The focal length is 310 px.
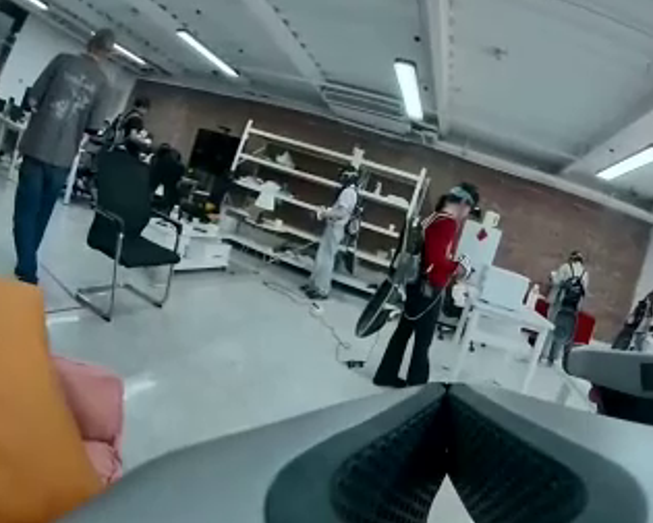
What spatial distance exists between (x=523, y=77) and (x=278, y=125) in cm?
388.5

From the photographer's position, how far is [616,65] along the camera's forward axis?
141.1cm

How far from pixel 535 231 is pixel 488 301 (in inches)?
106.06

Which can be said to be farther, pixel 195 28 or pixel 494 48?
pixel 195 28

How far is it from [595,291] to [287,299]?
4289mm

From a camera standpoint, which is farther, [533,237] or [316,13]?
[533,237]

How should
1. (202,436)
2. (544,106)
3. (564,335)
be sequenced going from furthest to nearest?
(564,335) → (544,106) → (202,436)

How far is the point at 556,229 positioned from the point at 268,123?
4.930 metres

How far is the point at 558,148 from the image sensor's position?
10.530 feet

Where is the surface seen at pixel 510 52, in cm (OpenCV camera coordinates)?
(146.5, -183.7, 202.0)

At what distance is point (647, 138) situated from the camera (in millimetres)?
1924

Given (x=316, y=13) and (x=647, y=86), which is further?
(x=316, y=13)

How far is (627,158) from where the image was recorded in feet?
6.644

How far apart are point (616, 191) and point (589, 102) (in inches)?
86.33

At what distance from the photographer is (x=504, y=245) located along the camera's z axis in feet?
13.041

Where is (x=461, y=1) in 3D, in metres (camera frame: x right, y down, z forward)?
(0.853, -1.970, 1.737)

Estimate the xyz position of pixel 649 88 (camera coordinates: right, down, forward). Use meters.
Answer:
(2.472, -1.426, 1.368)

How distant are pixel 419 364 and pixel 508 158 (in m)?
3.528

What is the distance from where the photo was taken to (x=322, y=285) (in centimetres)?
388.7

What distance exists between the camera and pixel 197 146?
18.021 feet

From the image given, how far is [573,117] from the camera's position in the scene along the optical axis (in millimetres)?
2416

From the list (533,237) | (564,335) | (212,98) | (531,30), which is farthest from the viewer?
(212,98)

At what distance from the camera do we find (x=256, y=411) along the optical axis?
1.634 meters
